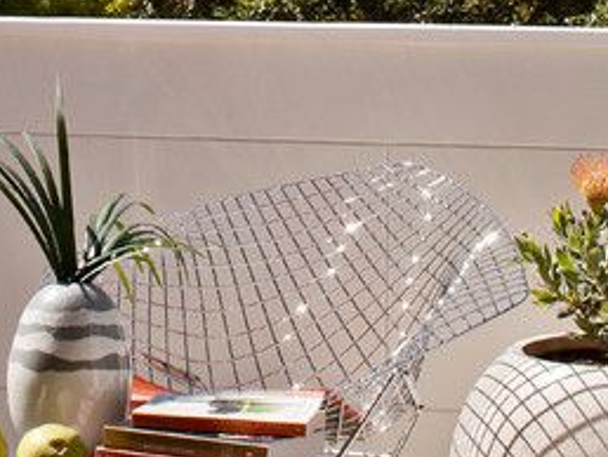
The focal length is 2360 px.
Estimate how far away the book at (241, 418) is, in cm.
296.3
